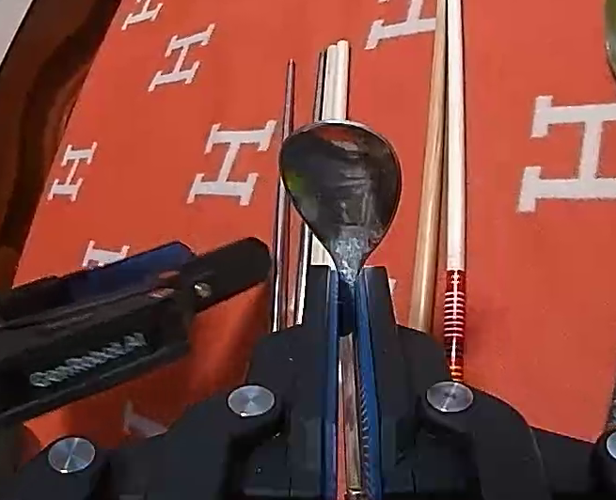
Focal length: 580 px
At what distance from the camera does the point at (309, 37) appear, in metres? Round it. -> 0.28 metres
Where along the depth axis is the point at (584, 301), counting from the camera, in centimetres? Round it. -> 16 centimetres
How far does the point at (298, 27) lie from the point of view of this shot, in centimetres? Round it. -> 29 centimetres
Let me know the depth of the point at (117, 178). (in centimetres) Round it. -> 35 centimetres
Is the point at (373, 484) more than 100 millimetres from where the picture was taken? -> nope
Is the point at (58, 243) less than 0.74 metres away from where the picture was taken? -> yep
